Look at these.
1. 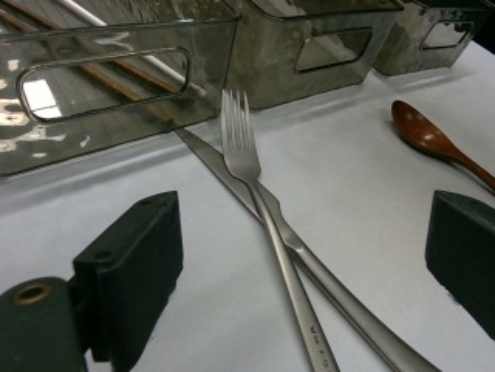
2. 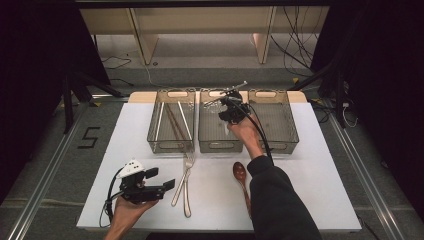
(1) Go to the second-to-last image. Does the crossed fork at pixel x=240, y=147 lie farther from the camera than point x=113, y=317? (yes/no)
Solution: yes
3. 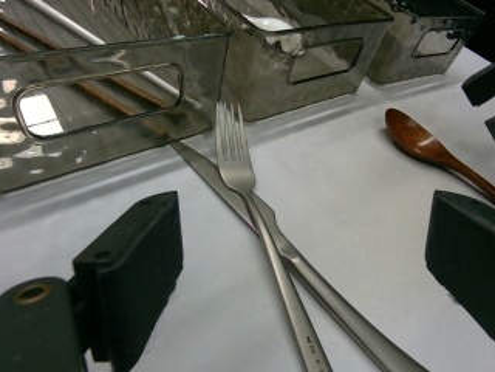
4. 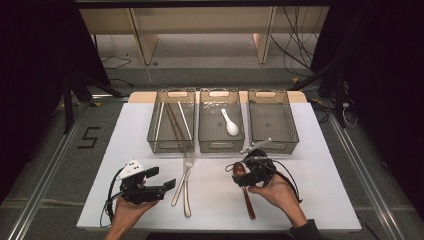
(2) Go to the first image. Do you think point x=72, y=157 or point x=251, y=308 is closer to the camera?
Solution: For point x=72, y=157 versus point x=251, y=308, closer to the camera is point x=251, y=308.
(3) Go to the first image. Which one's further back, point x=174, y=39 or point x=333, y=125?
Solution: Comparing point x=333, y=125 and point x=174, y=39, the more distant object is point x=333, y=125.
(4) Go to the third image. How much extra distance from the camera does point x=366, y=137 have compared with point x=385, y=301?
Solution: Depth-wise, point x=366, y=137 exceeds point x=385, y=301 by 0.104 m.
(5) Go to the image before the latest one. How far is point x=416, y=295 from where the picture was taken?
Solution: Along the camera's viewing axis, point x=416, y=295 is 0.192 m out.
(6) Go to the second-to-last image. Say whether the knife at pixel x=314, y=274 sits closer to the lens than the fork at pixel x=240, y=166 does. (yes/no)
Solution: yes
